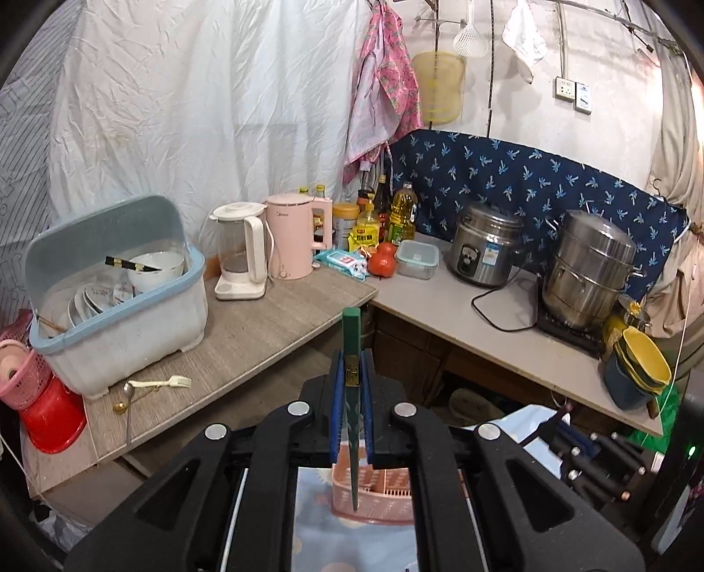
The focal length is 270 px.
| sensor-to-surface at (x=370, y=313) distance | 37.5 inches. |
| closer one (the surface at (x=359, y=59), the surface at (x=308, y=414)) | The surface at (x=308, y=414). |
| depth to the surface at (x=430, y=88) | 39.6 inches. |
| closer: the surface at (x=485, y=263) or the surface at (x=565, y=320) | The surface at (x=565, y=320). |
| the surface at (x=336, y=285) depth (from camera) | 30.9 inches. |
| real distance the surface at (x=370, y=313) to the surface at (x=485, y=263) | 17.2 inches. |
